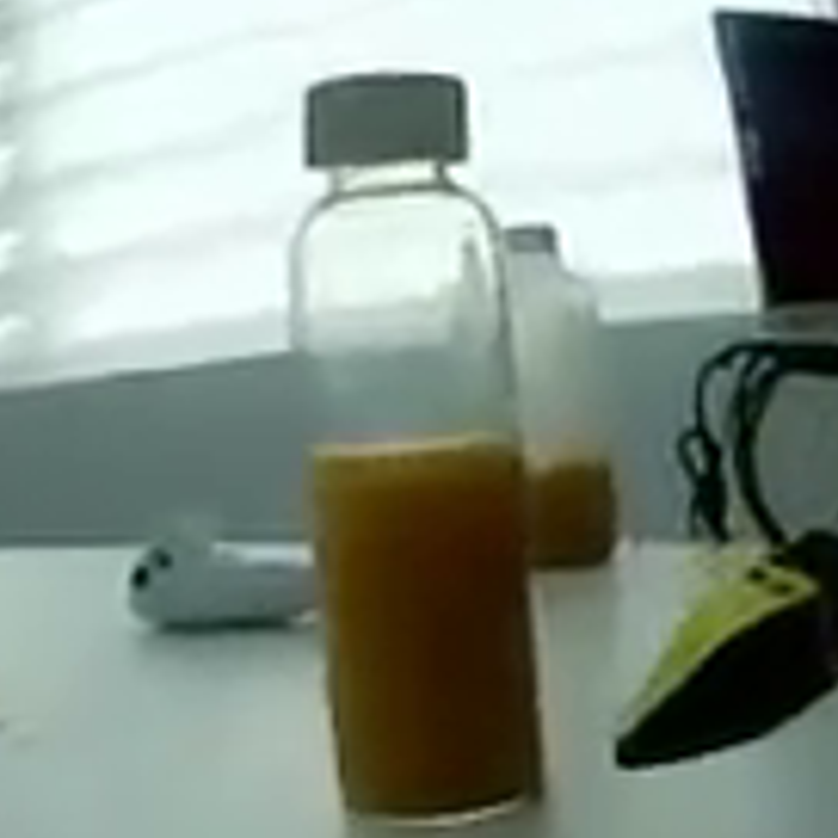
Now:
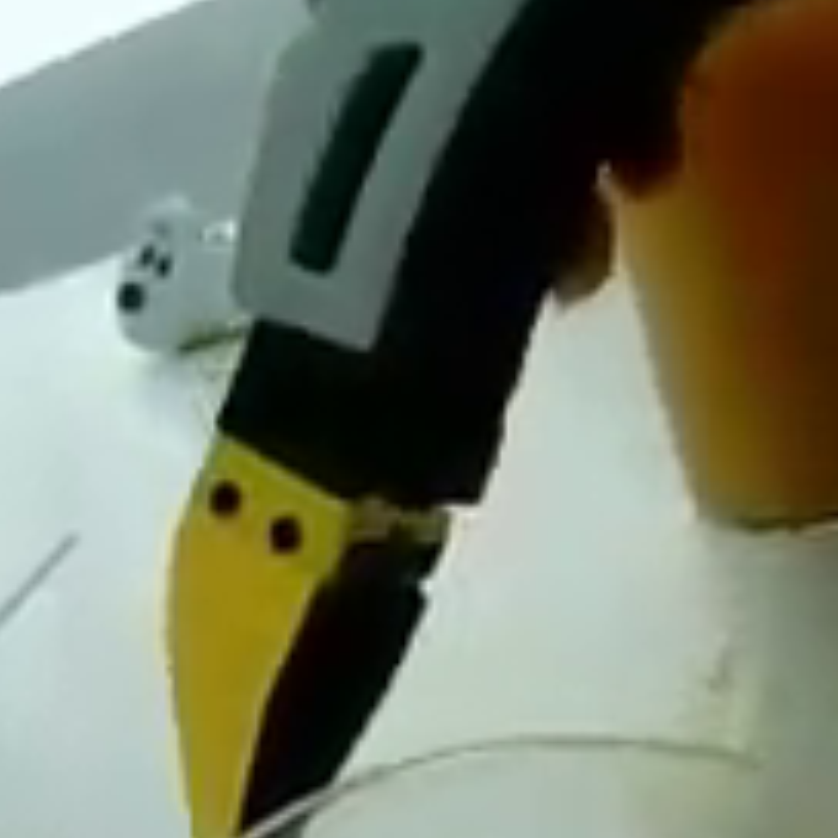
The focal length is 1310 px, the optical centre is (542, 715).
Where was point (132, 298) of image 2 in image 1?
[140, 579]
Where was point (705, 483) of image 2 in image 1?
[336, 773]
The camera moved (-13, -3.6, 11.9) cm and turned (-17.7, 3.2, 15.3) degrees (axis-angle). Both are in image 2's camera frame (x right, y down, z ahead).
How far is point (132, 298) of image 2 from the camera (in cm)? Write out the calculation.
In image 1: (140, 579)
Lens distortion: too large to triangulate
Estimated depth ≈ 52.3 cm
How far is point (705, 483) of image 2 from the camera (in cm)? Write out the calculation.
In image 1: (336, 773)
Lens distortion: small
With the camera's turn undone = (336, 773) rotated by (17.7, -3.2, -15.3) degrees = (222, 429)
Parallax in x = 222 − 705 = -483 px
Pixels from centre = 222 − 542 = -320 px
Depth = (focal length × move right − pixels from centre × move ahead) / parallax = (1310 × (-13) − (-320) × 11.9) / (-483) = (-17030 − (-3808)) / (-483) = -13222 / (-483) = 27.4 cm
